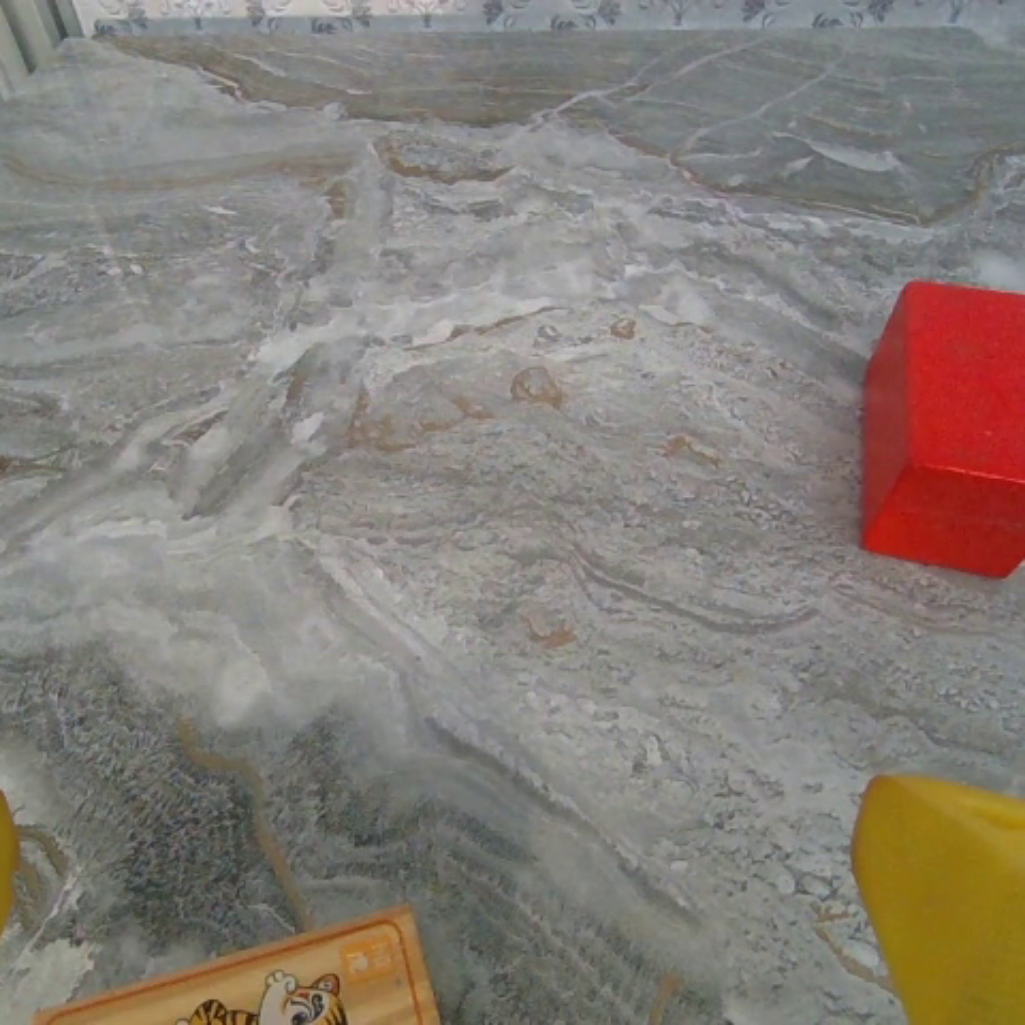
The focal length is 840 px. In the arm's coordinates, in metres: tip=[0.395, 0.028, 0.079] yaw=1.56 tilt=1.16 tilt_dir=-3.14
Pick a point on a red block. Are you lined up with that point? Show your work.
Red block: at (968, 428)
Going straight down, the gripper lands at: (447, 963)
Offset right in the image ≈ 0.106 m
Offset up in the image ≈ 0.085 m
Image right, in the arm's axes = (cos(yaw), sin(yaw)) = (cos(1.56), sin(1.56)) = (0.011, 1.000)
Image up, in the arm's axes = (-sin(yaw), cos(yaw)) = (-1.000, 0.011)
Move = offset right * image right + offset up * image up = 0.106 * (0.011, 1.000) + 0.085 * (-1.000, 0.011) = (-0.084, 0.107) m
New position = tip + move = (0.395, 0.028) + (-0.084, 0.107) = (0.311, 0.135) m
Distance to move = sqrt((-0.084)^2 + 0.107^2) = 0.136 m
Lined up (within 0.02 m)? 0.136 >= 0.02, so no
